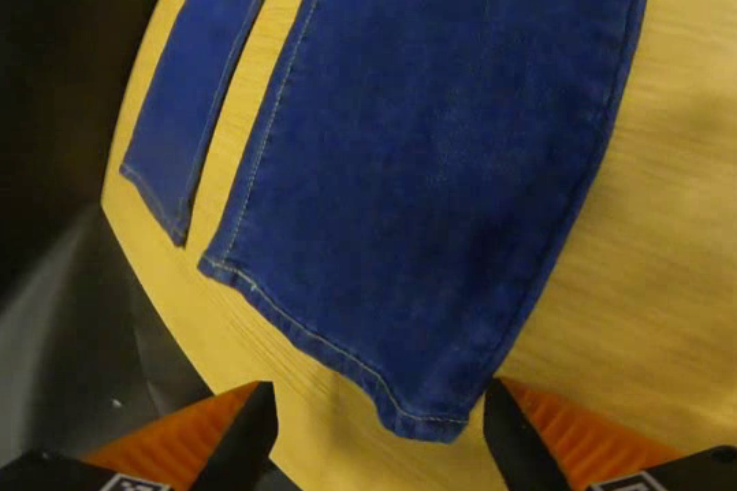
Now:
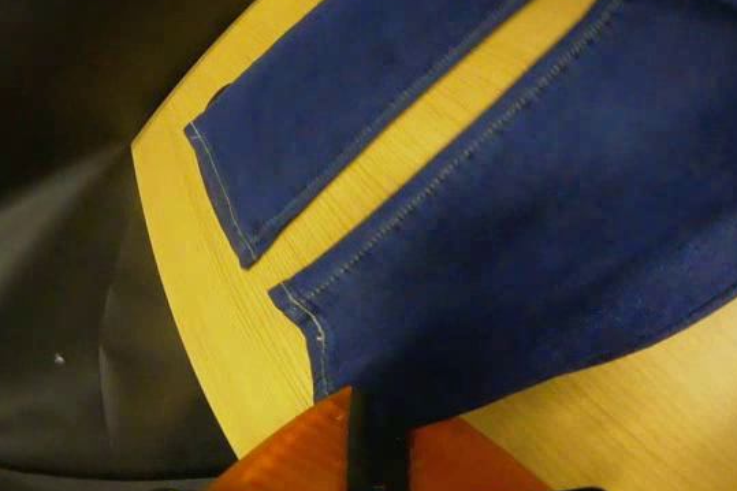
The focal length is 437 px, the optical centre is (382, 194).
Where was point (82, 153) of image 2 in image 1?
[64, 224]
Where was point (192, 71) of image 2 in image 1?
[118, 122]
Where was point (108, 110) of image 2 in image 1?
[71, 181]
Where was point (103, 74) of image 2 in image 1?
[46, 151]
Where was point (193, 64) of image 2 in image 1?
[118, 114]
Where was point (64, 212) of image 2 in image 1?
[71, 282]
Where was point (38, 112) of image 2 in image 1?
[9, 204]
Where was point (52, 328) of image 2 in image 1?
[106, 389]
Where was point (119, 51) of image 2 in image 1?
[50, 127]
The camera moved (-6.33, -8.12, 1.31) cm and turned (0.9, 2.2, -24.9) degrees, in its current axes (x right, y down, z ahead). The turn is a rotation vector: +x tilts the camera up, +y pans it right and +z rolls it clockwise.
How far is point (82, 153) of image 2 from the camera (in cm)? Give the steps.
Same point in image 1: (64, 224)
Lens distortion: too large to triangulate
Depth ≈ 48.4 cm
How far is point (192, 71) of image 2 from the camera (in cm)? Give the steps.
Same point in image 1: (118, 122)
Lens distortion: too large to triangulate
Depth ≈ 51.9 cm
